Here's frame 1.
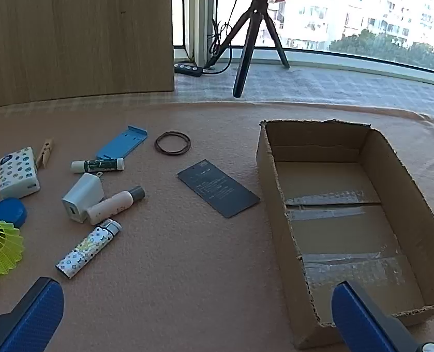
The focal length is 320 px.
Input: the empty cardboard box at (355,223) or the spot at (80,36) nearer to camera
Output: the empty cardboard box at (355,223)
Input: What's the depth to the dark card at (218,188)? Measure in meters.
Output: ~0.395 m
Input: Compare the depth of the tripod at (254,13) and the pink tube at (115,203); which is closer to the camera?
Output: the pink tube
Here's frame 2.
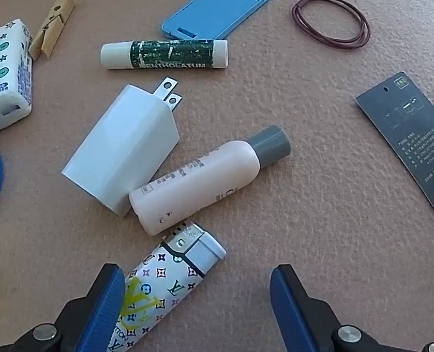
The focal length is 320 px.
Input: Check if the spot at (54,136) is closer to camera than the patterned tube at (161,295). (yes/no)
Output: no
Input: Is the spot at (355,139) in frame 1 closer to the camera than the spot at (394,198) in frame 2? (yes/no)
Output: no
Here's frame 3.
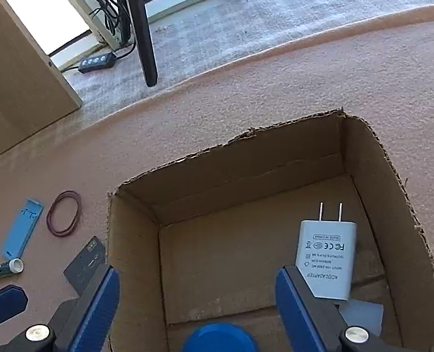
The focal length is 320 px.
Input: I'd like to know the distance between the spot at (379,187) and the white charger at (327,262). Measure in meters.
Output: ~0.053 m
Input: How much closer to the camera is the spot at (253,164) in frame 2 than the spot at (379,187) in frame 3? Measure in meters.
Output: 0.038 m
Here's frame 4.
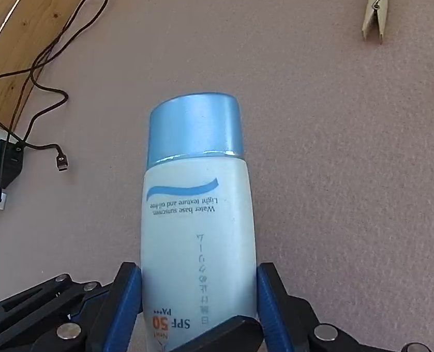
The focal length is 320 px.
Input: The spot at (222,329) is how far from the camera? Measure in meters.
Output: ~0.092 m
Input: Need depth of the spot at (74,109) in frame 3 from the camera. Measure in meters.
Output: ~0.401 m
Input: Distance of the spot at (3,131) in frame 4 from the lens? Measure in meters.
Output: ~0.408 m
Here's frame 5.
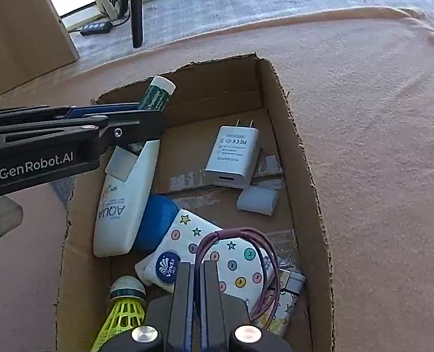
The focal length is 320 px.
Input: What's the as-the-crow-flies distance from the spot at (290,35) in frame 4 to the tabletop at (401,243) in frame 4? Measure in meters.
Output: ~0.149 m
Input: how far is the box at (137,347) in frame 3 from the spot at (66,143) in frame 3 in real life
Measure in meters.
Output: ~0.284 m
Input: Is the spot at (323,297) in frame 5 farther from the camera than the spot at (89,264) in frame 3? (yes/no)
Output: no
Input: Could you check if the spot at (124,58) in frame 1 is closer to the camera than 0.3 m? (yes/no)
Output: no
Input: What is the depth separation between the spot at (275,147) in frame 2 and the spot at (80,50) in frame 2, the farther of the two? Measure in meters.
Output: ~0.047 m
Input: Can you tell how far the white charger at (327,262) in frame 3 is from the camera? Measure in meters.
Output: ~0.172 m
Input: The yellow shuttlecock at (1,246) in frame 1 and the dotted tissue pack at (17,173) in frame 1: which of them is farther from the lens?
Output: the dotted tissue pack
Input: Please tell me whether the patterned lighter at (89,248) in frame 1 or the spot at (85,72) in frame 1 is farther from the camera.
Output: the spot at (85,72) in frame 1
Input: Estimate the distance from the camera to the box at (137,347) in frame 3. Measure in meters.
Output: ~0.173 m
